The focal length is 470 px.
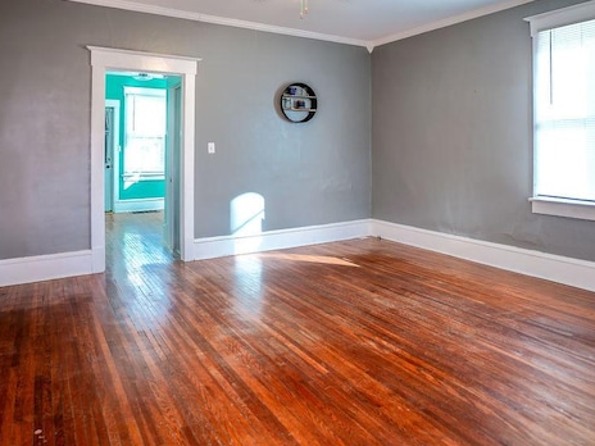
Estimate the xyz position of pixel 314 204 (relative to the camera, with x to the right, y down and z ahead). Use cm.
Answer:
(24, -25, 628)

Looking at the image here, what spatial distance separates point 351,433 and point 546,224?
3.37 meters

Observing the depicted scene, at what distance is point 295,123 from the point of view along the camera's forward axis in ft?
19.7

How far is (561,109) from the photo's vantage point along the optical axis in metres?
4.27

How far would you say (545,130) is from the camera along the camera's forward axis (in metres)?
4.43

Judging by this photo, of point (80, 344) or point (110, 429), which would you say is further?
point (80, 344)

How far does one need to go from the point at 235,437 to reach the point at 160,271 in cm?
316

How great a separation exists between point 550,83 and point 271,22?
311 centimetres

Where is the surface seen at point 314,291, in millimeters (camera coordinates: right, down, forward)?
(158, 613, 4223)

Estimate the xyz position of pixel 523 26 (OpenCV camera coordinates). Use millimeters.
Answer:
(2250, -1957, 4551)

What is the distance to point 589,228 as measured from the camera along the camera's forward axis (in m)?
4.14

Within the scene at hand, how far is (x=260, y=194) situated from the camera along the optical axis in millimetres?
5820

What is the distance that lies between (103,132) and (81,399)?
3101 millimetres

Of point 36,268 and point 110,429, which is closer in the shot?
point 110,429

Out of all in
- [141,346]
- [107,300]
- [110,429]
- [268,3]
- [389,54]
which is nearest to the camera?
[110,429]

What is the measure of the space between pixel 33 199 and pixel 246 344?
9.08 feet

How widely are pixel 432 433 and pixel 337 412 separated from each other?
449 mm

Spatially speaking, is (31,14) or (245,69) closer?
(31,14)

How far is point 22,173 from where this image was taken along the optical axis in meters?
4.42

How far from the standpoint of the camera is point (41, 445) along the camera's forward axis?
205 centimetres

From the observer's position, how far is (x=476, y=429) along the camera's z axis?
2114 mm

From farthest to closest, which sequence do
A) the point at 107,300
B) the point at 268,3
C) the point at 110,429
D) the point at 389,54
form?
the point at 389,54 > the point at 268,3 > the point at 107,300 > the point at 110,429

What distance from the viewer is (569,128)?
4203mm
